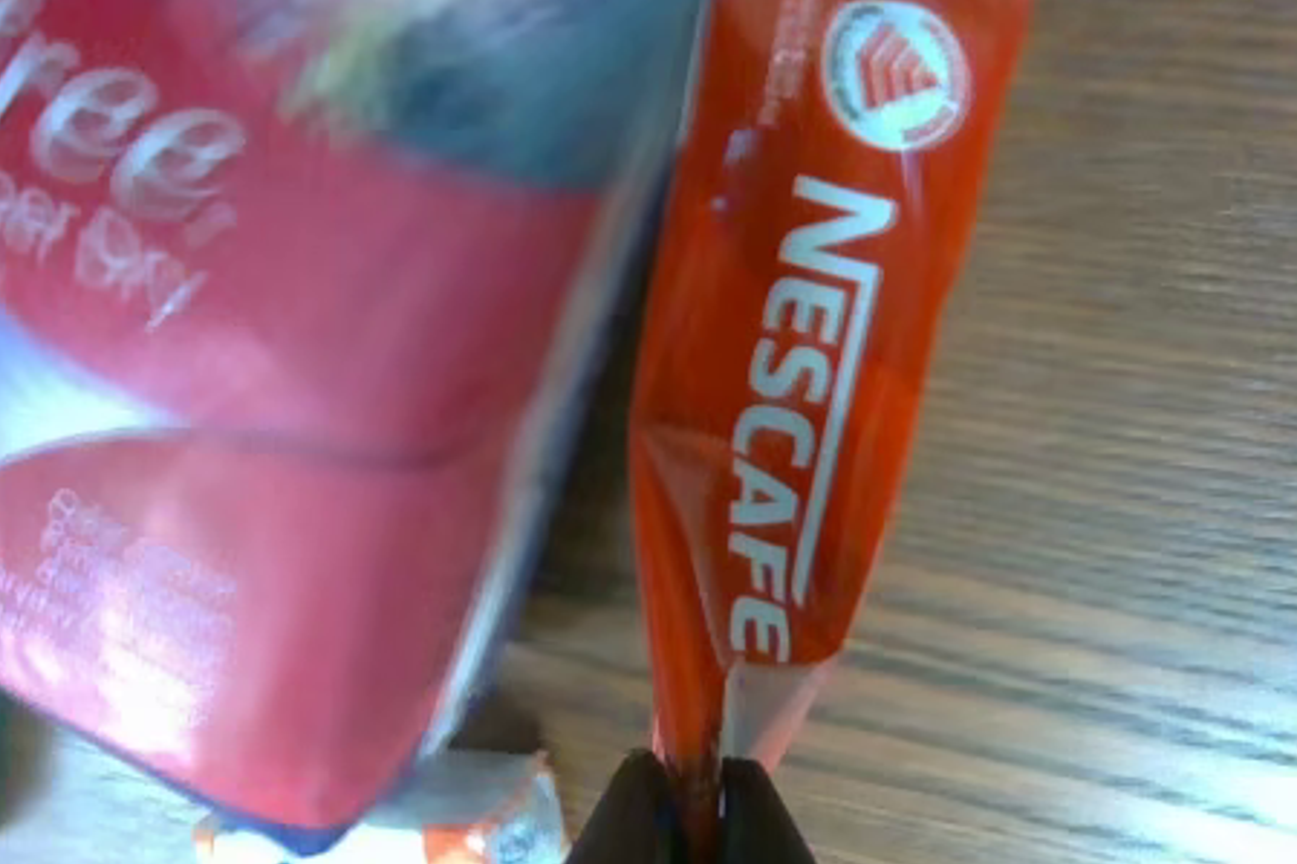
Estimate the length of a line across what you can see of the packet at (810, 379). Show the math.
True span ≈ 3.9 cm
Edges: (642, 343), (916, 402)
Apparent span = √((916 - 642)² + (402 - 343)²) = 280 px
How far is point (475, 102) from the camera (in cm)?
8.2
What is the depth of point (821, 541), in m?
0.126
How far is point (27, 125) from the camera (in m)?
0.088
